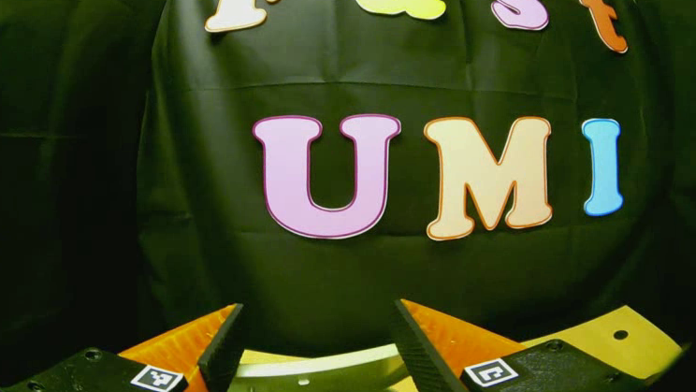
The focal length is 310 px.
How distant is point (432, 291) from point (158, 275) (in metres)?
0.714

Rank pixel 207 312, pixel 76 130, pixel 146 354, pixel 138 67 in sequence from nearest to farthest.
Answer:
pixel 146 354, pixel 76 130, pixel 138 67, pixel 207 312

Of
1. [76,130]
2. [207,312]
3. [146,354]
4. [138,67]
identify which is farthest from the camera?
[207,312]

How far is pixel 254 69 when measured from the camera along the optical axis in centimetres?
58.2

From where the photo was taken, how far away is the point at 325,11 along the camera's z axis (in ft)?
1.827

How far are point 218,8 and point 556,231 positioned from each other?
1.074 metres

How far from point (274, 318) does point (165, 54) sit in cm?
83.2

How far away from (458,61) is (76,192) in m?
0.877

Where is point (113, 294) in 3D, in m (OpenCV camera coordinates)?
(-0.542, 0.295, 0.509)

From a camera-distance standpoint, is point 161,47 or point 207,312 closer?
point 161,47

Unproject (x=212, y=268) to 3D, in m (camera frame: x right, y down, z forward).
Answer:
(-0.337, 0.222, 0.682)

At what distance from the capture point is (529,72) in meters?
0.563

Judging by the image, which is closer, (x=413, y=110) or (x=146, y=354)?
(x=146, y=354)

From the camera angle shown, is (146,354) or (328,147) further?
(328,147)

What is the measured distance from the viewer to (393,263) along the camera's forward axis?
646 millimetres

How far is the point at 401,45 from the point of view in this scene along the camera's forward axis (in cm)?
57.0

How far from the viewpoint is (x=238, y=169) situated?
62.3 cm

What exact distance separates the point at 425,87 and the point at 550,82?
0.349 metres

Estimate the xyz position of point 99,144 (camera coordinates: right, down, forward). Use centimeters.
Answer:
(-51.8, -10.5, 45.1)

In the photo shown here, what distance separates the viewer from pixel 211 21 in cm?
56.0

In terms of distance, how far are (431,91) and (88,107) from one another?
0.730m

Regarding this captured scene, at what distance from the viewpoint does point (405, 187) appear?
0.616 meters

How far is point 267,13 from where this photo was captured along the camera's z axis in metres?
0.558
